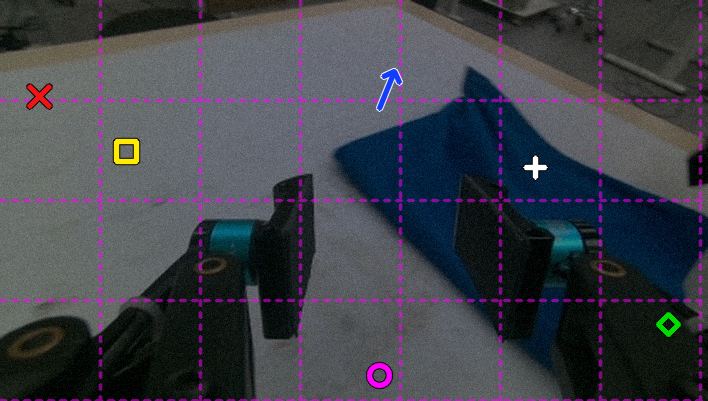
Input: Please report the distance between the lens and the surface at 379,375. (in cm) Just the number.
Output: 17.3
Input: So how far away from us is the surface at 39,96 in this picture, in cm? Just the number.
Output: 28.5
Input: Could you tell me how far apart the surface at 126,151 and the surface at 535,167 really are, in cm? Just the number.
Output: 30.9
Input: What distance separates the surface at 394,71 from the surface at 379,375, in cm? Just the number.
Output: 31.8
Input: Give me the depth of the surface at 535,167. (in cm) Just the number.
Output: 29.0
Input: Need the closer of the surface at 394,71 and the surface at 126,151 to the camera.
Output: surface at 126,151
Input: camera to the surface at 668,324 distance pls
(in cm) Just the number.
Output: 5.7
